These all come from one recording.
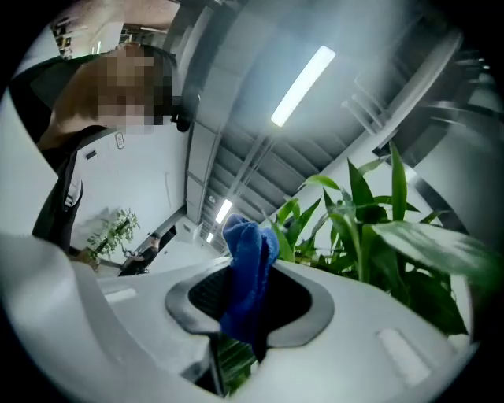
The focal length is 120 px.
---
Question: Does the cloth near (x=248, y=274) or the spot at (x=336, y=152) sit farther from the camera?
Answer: The spot at (x=336, y=152)

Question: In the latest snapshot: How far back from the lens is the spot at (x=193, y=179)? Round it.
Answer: ~9 ft

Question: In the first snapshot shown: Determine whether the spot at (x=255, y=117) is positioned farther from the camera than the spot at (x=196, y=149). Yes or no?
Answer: No

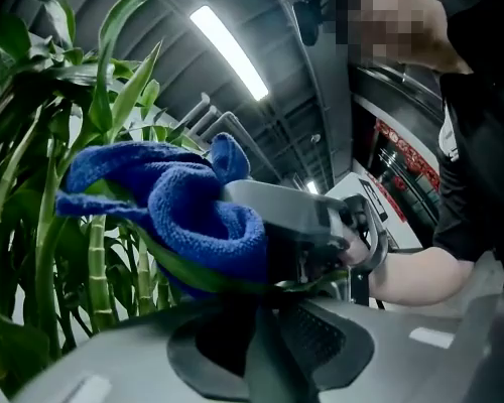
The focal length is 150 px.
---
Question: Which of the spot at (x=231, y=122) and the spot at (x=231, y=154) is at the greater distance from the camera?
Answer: The spot at (x=231, y=122)

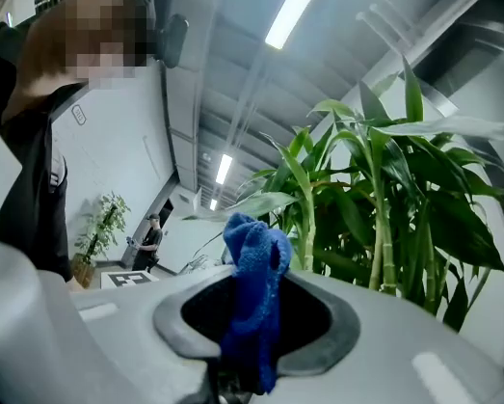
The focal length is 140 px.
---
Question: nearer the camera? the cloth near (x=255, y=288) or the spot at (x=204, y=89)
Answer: The cloth near (x=255, y=288)

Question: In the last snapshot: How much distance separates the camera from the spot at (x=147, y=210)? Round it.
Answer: ~12 ft

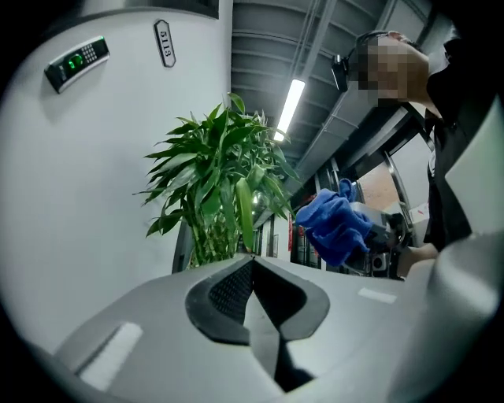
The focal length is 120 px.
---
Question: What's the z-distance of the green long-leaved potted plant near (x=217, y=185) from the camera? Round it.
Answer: ~1 ft

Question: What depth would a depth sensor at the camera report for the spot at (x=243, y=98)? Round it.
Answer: ~6 ft

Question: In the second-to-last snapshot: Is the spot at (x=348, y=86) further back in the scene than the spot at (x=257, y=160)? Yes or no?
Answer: No

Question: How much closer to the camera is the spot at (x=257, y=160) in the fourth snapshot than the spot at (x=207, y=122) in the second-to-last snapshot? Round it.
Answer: 6 ft

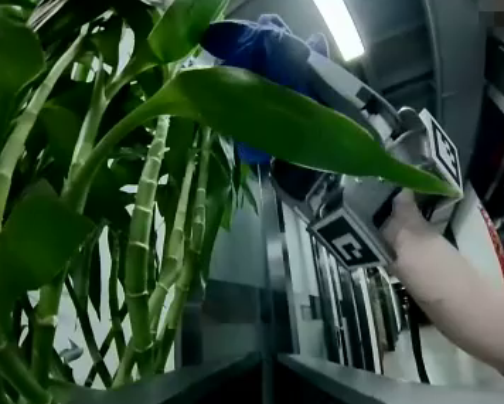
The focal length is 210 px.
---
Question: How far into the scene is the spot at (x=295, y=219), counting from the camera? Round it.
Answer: ~6 ft

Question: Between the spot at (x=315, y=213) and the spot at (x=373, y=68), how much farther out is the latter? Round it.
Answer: ~5 ft

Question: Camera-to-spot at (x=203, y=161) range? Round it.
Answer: ~1 ft

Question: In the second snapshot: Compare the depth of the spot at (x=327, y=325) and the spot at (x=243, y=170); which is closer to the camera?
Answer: The spot at (x=327, y=325)

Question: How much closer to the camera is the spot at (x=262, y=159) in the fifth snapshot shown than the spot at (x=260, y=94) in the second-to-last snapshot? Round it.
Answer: 5 ft

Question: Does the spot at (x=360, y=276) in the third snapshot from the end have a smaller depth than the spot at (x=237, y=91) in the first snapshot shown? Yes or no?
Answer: Yes

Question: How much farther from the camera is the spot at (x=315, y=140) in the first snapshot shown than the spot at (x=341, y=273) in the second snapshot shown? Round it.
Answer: 5 ft

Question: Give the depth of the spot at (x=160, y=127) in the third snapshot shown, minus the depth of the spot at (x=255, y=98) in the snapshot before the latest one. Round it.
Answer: 3 ft

